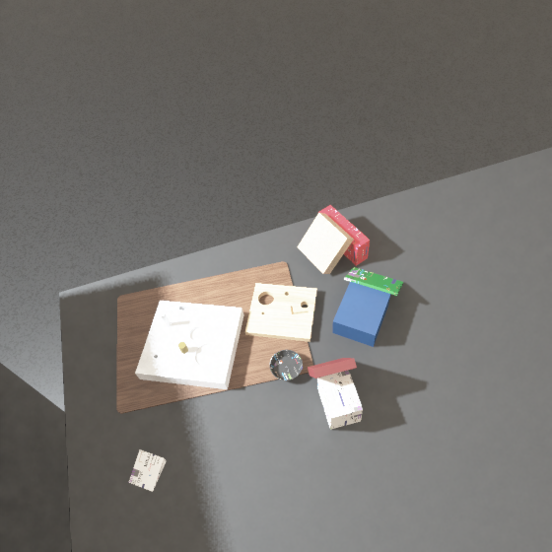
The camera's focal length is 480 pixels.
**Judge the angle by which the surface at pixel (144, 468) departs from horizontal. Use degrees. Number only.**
19

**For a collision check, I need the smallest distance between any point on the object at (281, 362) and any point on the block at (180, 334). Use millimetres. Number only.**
74

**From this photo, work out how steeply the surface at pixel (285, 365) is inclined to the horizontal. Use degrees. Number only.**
0

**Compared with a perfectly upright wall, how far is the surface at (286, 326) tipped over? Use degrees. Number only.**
90

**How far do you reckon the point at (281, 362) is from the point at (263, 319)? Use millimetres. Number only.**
97

